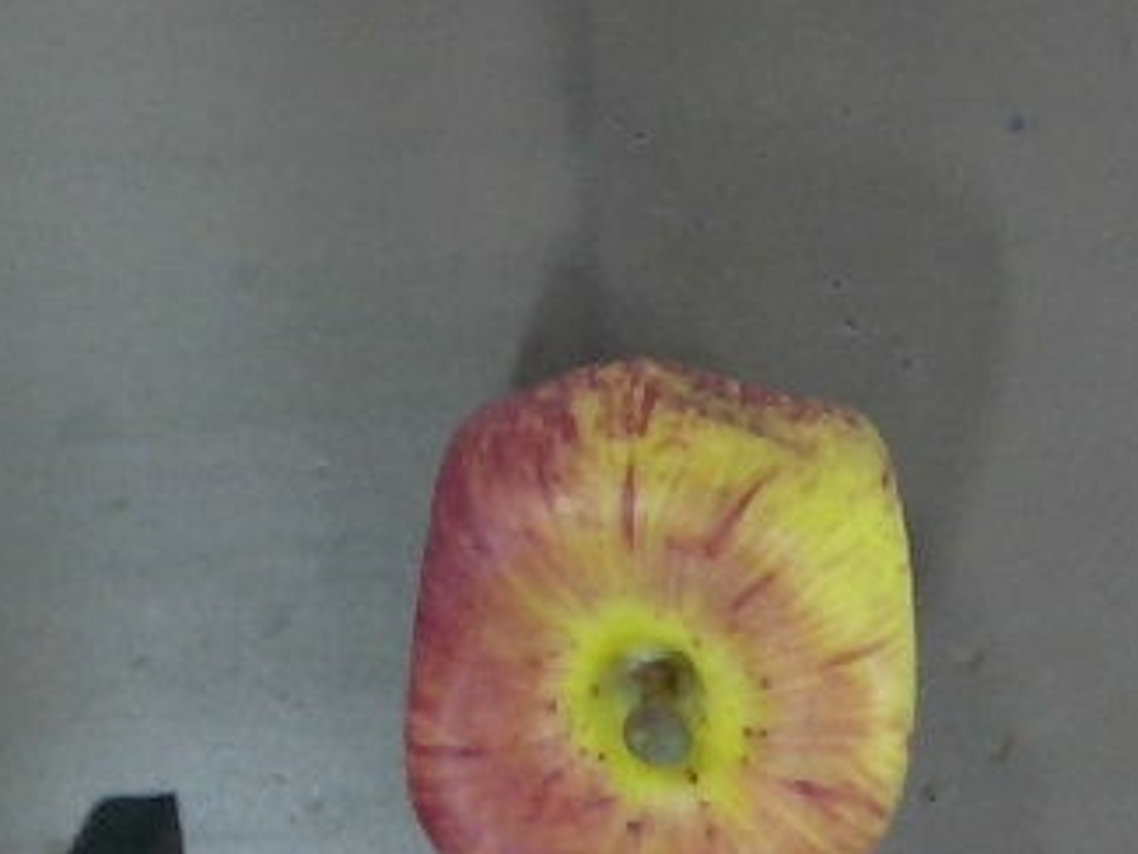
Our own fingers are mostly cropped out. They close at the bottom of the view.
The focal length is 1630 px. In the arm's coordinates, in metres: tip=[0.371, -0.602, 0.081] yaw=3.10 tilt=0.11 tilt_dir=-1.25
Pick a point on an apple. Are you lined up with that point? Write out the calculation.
Apple: at (663, 645)
Where the gripper would land: (667, 779)
Error right in the image ≈ 0.000 m
Error up in the image ≈ 0.015 m
Image right, in the arm's axes = (cos(yaw), sin(yaw)) = (cos(3.10), sin(3.10)) = (-0.999, 0.042)
Image up, in the arm's axes = (-sin(yaw), cos(yaw)) = (-0.042, -0.999)
Move = error right × image right + error up × image up = 0.000 × (-0.999, 0.042) + 0.015 × (-0.042, -0.999) = (-0.001, -0.015) m
New position = tip + move = (0.371, -0.602) + (-0.001, -0.015) = (0.370, -0.617) m
Length of the move = √((-0.001)² + (-0.015)²) = 0.015 m
Lined up (within 0.02 m)? 0.015 < 0.02, so yes
